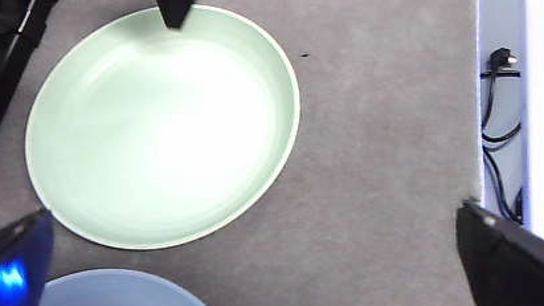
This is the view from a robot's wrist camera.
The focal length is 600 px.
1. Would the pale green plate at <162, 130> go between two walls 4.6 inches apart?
No.
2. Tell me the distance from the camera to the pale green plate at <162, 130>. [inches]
It's roughly 17.8 inches from the lens.
